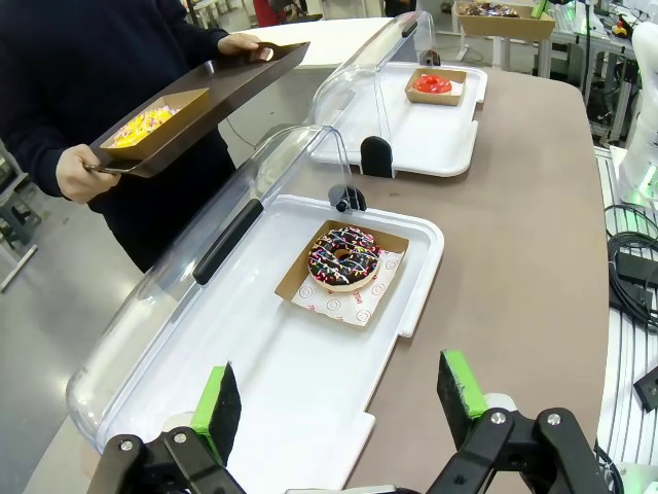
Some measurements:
Give me the range from the camera to the sprinkled donut. Answer in a sentence. The camera sees the sprinkled donut at a depth of 47.9 centimeters.
I'm curious how wide the sprinkled donut is. Answer in a sentence. The real width of the sprinkled donut is roughly 9.1 centimeters.
